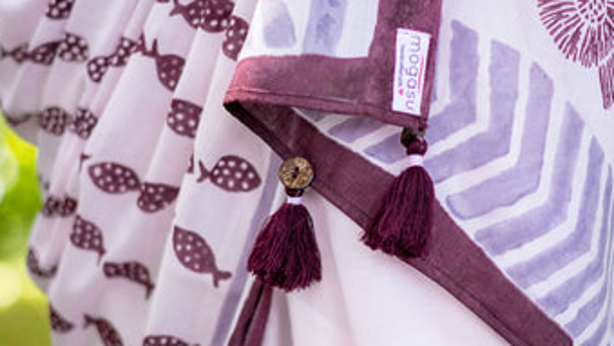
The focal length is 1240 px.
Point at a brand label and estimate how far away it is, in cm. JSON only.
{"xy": [410, 69], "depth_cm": 69.5}
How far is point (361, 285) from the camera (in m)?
0.728
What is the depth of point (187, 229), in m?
0.778
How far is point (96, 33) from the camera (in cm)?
83.0
